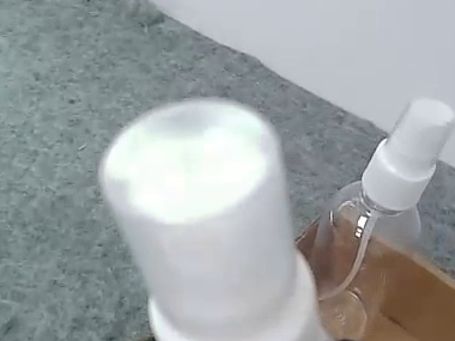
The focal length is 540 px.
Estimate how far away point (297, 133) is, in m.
0.39
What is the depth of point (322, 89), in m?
0.42
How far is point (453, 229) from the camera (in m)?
0.36
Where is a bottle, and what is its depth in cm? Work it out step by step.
Location: (371, 221)
Opposite edges: (333, 200), (419, 231)
Size in the image = sqrt((419 - 333)^2 + (231 - 200)^2) = 91 px
Actual size: about 3.9 cm
Distance from the camera = focal length * actual size / size in the image = 540 * 3.9 / 91 = 23.1 cm
